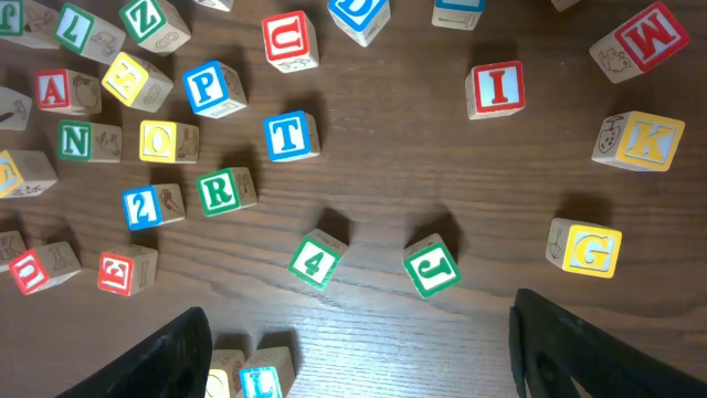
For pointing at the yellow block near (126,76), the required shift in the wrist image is up.
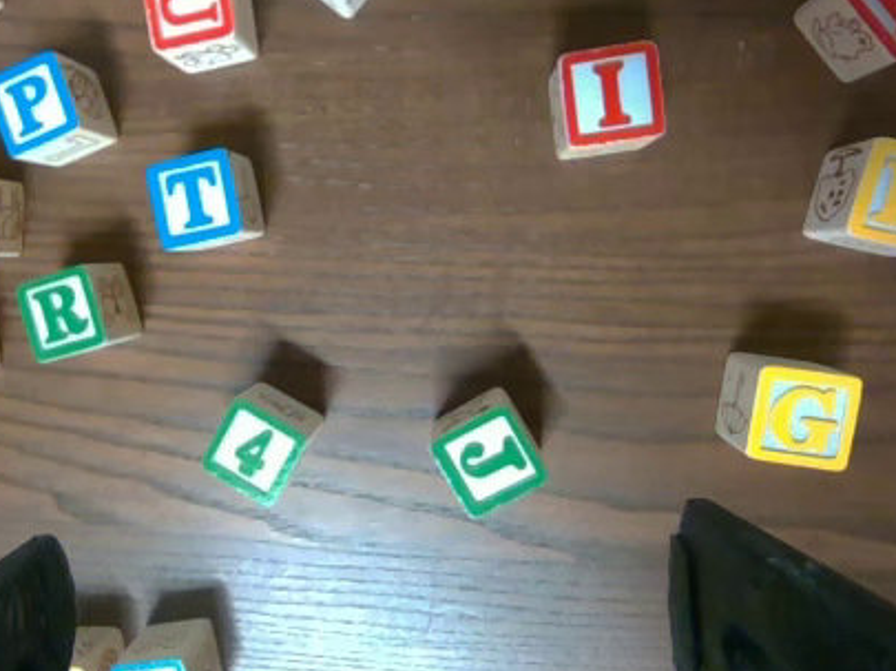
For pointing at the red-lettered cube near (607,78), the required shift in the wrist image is up.
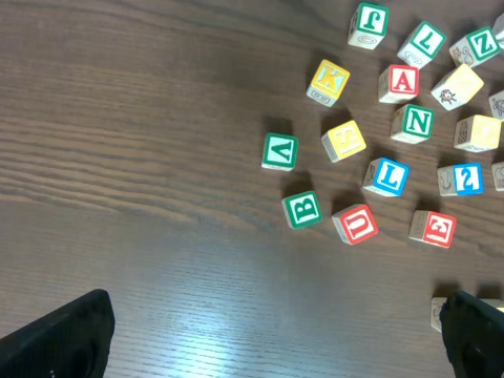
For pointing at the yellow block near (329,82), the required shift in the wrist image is up.
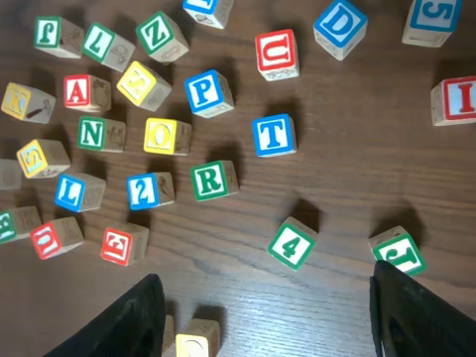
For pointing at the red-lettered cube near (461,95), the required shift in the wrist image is up.
